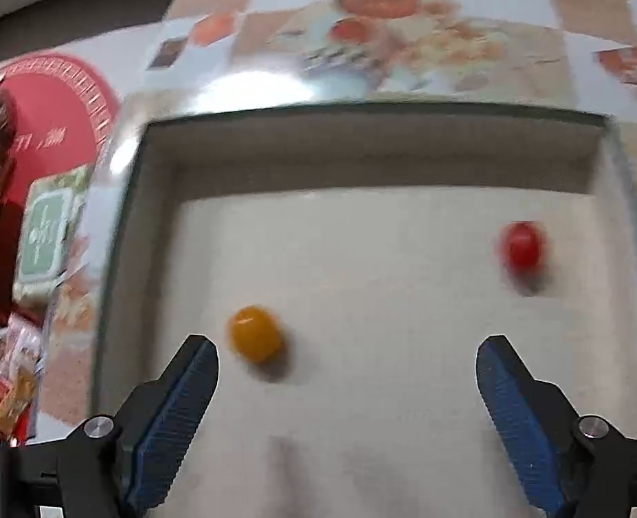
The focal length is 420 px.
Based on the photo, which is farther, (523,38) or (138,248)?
(523,38)

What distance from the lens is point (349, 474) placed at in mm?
147

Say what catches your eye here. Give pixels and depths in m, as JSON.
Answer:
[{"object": "shallow box", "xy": [611, 186], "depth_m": 0.145}, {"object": "yellow tomato", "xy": [257, 333], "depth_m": 0.153}]

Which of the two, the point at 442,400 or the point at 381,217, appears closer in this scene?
the point at 442,400

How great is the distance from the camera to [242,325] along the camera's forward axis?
0.500 ft

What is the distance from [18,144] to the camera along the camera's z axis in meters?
0.503

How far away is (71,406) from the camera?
17.6 cm

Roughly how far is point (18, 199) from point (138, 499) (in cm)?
56.3

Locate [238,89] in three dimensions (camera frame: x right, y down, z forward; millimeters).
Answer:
(-44, -91, 214)

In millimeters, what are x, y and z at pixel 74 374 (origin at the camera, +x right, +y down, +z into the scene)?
(-122, 59, 181)

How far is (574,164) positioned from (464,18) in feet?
0.361

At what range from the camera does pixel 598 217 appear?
0.525 ft

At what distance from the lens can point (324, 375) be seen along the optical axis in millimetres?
161

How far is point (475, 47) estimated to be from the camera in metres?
0.201

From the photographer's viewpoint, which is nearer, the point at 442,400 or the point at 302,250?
the point at 442,400

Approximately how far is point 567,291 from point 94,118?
556 millimetres

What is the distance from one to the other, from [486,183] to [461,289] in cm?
5.1

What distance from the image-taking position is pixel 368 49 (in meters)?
0.210
